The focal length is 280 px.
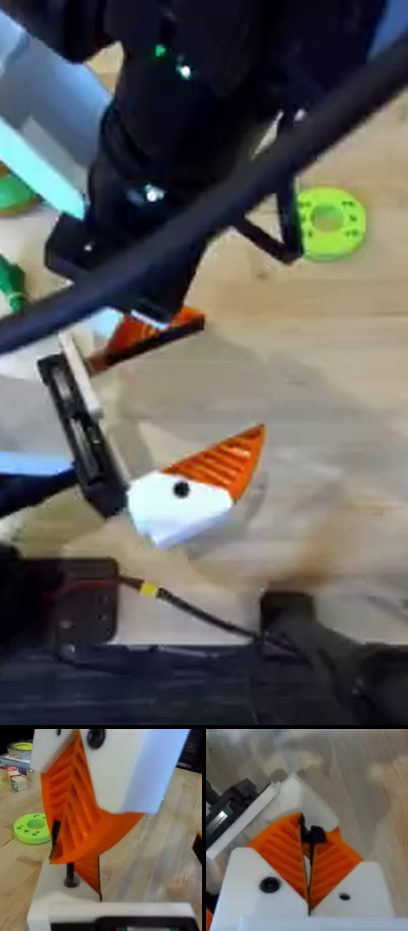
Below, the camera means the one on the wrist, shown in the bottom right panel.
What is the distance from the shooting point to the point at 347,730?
0.36m

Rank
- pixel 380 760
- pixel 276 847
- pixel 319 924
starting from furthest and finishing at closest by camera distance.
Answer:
pixel 380 760 → pixel 276 847 → pixel 319 924

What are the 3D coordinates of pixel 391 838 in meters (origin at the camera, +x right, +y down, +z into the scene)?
(0.117, 0.011, 0.395)

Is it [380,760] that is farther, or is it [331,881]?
[380,760]

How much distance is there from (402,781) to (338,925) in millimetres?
306

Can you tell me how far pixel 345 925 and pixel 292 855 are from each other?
2.73 inches

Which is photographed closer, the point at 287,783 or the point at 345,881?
the point at 345,881

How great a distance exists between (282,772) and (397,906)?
25.7 centimetres

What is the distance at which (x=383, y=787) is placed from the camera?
14.76 inches

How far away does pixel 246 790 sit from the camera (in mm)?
221

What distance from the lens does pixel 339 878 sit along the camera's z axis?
15.4cm

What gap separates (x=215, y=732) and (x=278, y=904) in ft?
1.04

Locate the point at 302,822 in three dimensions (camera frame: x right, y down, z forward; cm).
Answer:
(-0.3, -0.5, 18.9)

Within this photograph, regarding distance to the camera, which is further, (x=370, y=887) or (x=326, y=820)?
(x=326, y=820)

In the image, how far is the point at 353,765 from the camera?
36.9 centimetres

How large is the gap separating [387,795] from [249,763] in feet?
0.63

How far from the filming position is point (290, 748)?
36.9 centimetres

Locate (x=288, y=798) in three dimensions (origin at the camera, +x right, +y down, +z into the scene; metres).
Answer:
(-0.014, -0.023, 0.209)

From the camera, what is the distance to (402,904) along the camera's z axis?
1.394 ft

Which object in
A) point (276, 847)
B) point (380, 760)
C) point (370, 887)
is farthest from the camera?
point (380, 760)

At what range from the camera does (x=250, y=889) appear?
0.14 m

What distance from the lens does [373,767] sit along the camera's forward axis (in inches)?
14.48

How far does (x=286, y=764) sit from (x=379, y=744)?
12.4 cm
